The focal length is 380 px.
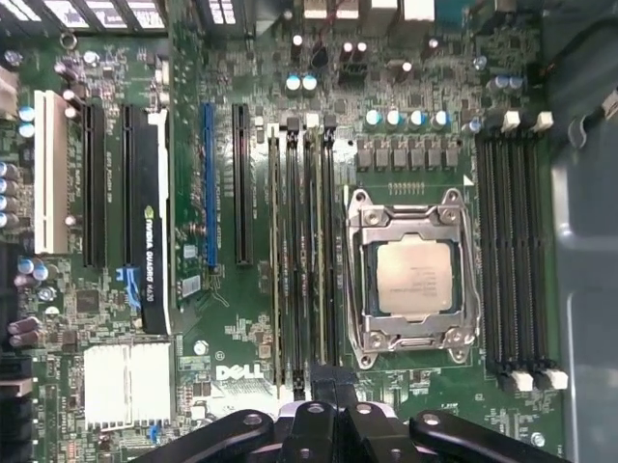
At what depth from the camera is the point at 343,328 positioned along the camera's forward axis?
0.218 meters

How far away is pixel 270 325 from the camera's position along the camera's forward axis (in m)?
0.216

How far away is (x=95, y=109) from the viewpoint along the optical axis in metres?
0.208

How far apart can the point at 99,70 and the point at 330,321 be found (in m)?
0.194

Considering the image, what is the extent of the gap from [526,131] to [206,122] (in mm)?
184

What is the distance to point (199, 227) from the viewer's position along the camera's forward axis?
0.186 meters

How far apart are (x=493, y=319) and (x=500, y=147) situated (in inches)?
4.04

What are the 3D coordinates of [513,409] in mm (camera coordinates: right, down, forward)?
(122, 102, 224)

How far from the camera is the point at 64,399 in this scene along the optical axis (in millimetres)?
207

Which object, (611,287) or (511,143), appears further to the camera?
(511,143)

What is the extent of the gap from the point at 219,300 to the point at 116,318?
0.189 feet

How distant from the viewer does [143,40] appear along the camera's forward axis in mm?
218

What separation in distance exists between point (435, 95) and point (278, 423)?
0.202 meters

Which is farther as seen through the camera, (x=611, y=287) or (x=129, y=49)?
(x=129, y=49)

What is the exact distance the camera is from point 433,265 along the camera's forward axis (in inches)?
8.56

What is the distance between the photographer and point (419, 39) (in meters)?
0.219

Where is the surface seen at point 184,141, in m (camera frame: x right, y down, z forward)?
(-0.052, -0.041, 0.164)

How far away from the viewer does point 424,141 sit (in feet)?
0.744

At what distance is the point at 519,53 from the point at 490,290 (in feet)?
0.486

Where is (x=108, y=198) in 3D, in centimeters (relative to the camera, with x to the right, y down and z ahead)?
(-11.1, -2.2, 21.2)
